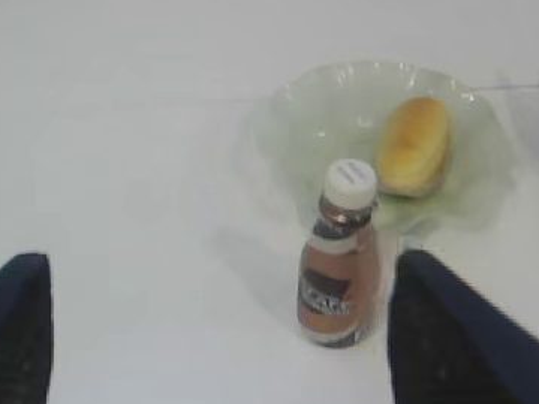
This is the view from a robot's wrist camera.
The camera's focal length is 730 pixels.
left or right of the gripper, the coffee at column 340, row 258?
For the coffee at column 340, row 258, it's right.

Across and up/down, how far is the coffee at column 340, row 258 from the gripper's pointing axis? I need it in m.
It's 0.085m to the right and 0.196m down in the gripper's frame.

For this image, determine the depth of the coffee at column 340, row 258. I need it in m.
Somewhere near 0.493m.

